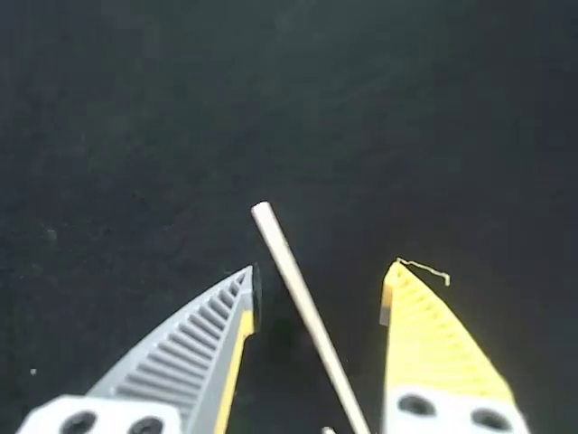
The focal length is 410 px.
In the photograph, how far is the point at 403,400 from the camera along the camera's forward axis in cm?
7.5

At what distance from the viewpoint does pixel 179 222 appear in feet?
0.598

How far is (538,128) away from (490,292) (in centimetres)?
9.9

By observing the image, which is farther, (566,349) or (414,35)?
(566,349)

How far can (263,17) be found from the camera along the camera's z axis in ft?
0.623

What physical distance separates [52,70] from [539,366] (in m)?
0.303

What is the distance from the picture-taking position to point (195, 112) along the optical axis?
0.599 feet

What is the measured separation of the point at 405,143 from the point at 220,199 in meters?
0.101

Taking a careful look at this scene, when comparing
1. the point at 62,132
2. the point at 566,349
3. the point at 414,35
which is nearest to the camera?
the point at 62,132

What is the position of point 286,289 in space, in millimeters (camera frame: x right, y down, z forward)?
(4, 38, 199)

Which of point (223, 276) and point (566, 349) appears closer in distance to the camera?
point (223, 276)

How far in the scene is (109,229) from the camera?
0.573 feet

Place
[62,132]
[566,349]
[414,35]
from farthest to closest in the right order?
[566,349] → [414,35] → [62,132]

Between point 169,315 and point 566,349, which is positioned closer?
point 169,315

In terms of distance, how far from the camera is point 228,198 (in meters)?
0.188

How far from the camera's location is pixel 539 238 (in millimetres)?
243

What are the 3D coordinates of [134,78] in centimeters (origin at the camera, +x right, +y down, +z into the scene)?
(-6.1, -5.7, 17.5)

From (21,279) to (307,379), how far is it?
13.6cm

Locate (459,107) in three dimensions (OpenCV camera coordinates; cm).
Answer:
(9.7, -5.6, 22.2)

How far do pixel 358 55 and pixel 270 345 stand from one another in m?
0.149

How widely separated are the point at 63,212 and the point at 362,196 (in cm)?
13.7

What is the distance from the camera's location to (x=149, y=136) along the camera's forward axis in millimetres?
177

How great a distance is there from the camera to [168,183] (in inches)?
7.09
